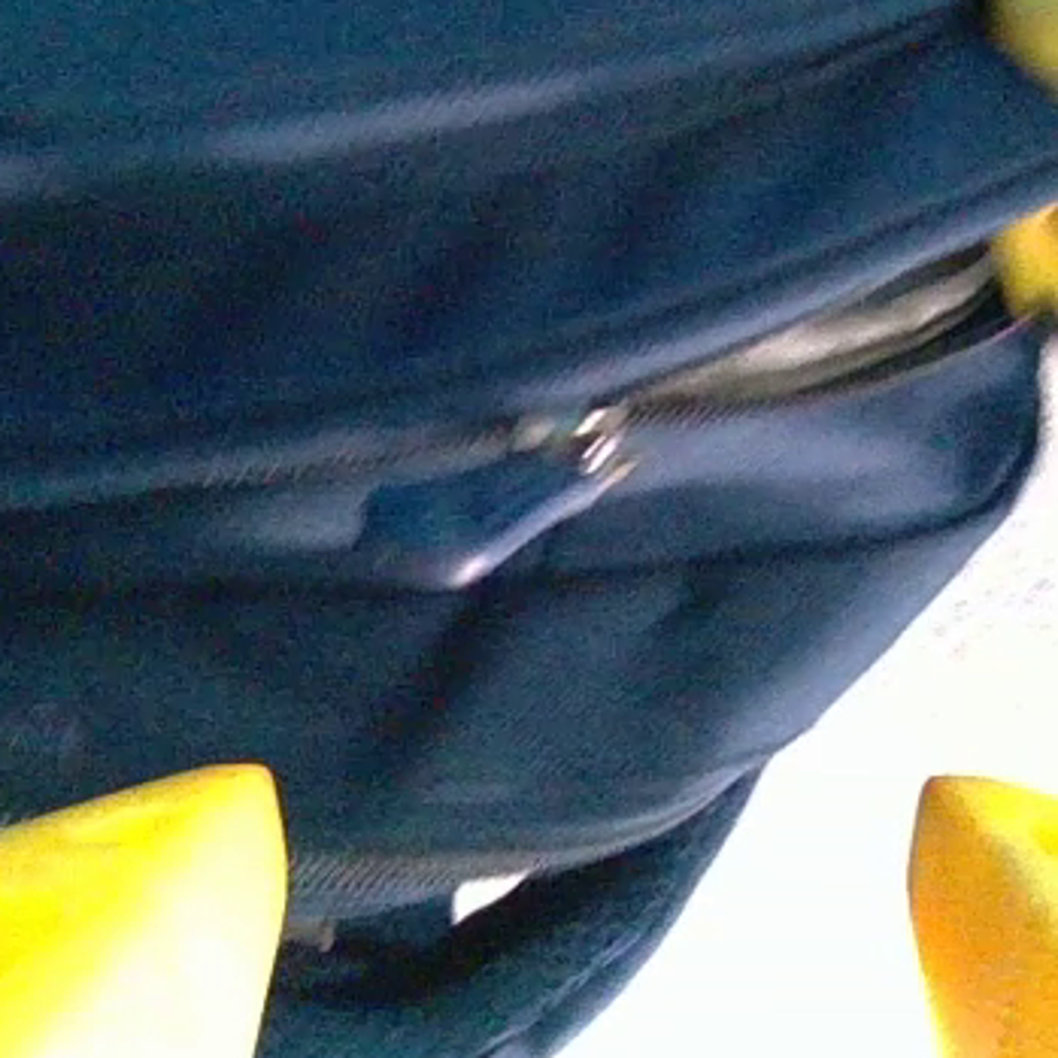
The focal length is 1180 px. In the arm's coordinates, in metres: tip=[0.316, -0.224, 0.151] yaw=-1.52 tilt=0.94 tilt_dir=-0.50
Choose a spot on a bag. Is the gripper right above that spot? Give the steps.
Bag: pixel (368, 195)
Where the gripper would land: (330, 810)
Error right in the picture ≈ -0.011 m (measured parallel to the ground, though from here the point appears right of the landing spot)
Error up in the picture ≈ 0.063 m
Picture right, in the arm's axes = (cos(yaw), sin(yaw)) = (cos(-1.52), sin(-1.52)) = (0.051, -0.999)
Picture up, in the arm's axes = (-sin(yaw), cos(yaw)) = (0.999, 0.051)
Move = error right * picture right + error up * picture up = -0.011 * (0.051, -0.999) + 0.063 * (0.999, 0.051) = (0.062, 0.014) m
Target = tip + move = (0.316, -0.224) + (0.062, 0.014) = (0.378, -0.210) m
Distance to move = sqrt(0.062^2 + 0.014^2) = 0.064 m
Lined up (within 0.02 m)? 0.064 >= 0.02, so no
